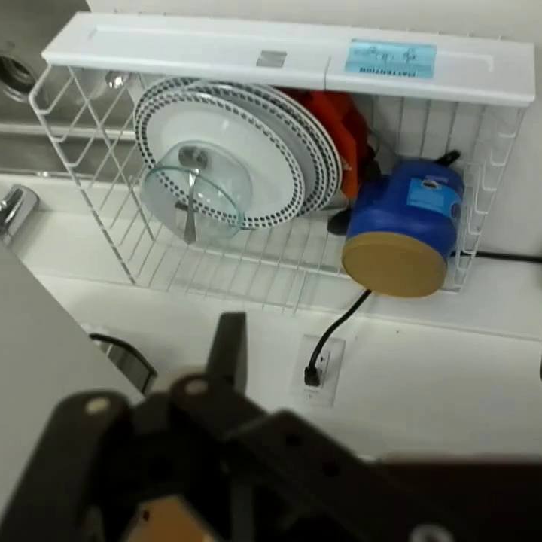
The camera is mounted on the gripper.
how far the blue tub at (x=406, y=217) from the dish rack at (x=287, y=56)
27cm

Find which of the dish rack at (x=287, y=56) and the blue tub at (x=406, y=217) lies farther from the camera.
The blue tub

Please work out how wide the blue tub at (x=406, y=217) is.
15cm

